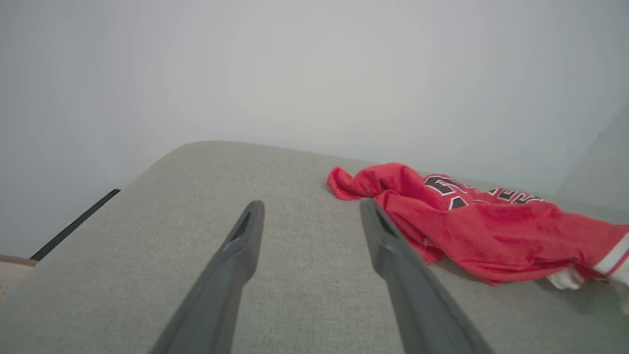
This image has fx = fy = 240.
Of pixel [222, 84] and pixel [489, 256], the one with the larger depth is pixel [222, 84].
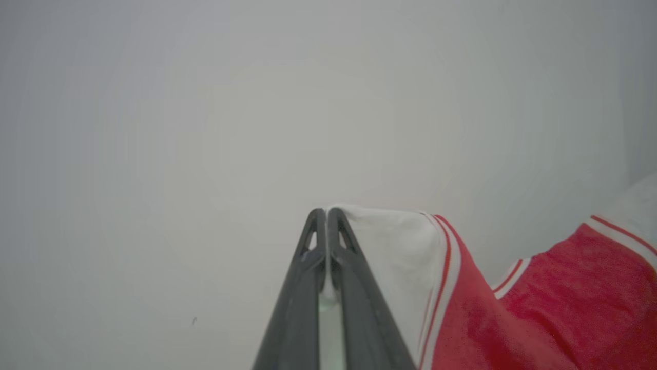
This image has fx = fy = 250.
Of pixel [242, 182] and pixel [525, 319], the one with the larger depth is pixel [242, 182].
